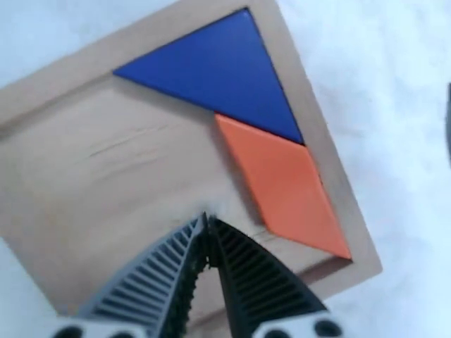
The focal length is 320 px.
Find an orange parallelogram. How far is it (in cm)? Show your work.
Pixel: (285, 179)
Edges: (254, 200), (318, 170)
Size in pixels = sqrt((318 - 254)**2 + (200 - 170)**2) = 71 px
Real size ~ 2.6 cm
Depth = focal length * real size / size in pixels = 320 * 2.6 / 71 = 11.7 cm
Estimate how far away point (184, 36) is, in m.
0.106
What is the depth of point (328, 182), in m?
0.121
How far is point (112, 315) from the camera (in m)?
0.076
